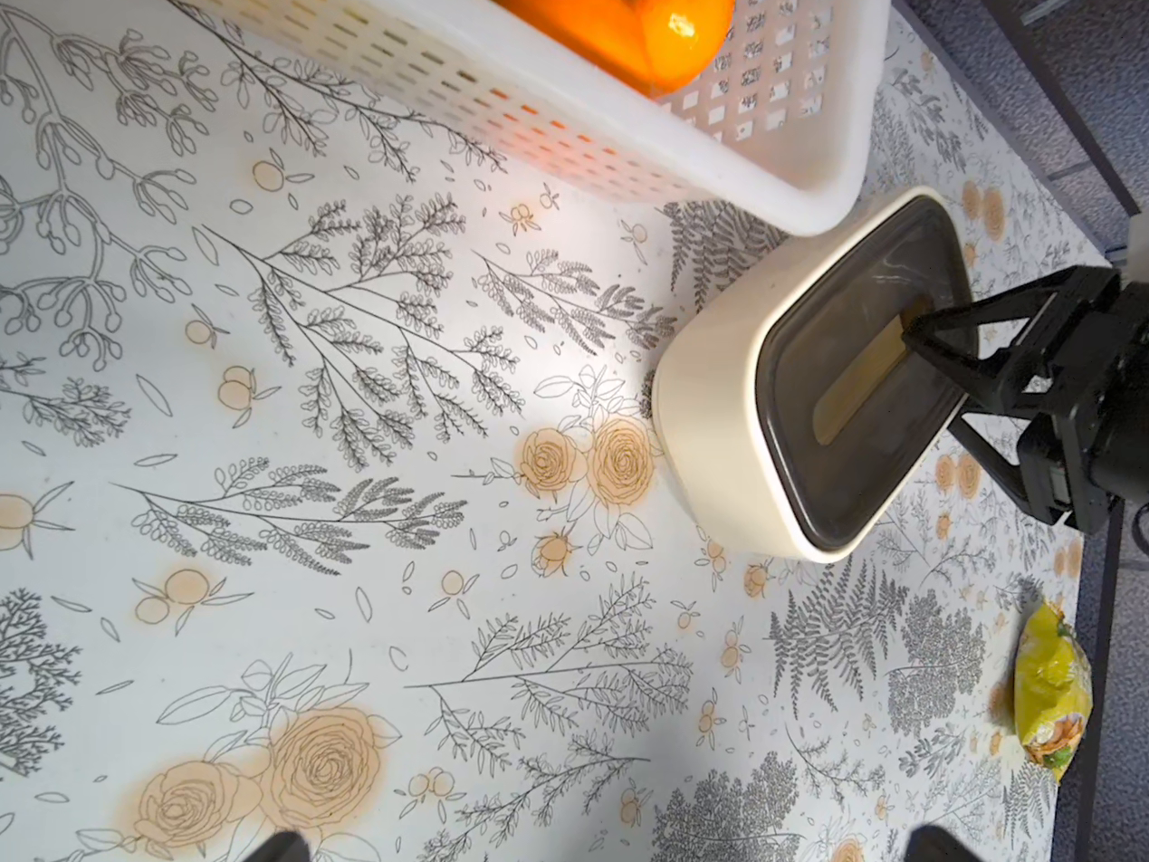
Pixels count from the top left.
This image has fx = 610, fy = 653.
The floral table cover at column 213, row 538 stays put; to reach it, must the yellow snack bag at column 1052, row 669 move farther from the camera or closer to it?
closer

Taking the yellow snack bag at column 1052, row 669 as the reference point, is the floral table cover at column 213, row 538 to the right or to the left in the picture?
left

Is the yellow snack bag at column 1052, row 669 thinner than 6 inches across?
yes

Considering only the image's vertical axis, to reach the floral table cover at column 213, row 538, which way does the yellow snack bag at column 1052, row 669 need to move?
up

